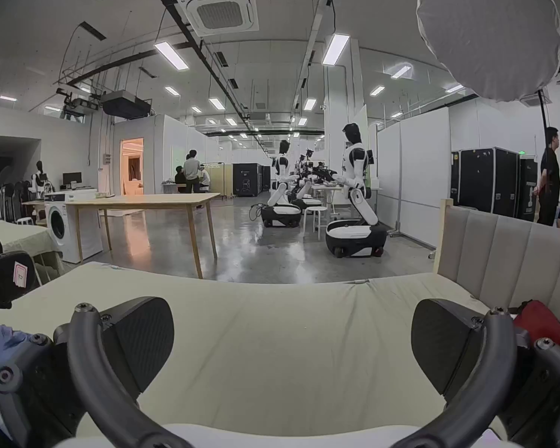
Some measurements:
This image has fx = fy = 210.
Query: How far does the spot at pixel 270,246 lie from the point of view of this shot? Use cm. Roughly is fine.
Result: 288 centimetres
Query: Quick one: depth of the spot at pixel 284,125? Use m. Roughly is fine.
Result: 8.26 metres
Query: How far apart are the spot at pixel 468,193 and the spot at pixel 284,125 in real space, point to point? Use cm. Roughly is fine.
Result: 728 centimetres
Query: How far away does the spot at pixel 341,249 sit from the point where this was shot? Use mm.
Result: 2326 millimetres
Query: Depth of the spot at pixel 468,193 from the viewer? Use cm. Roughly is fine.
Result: 292 centimetres
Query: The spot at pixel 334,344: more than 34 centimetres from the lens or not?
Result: Yes
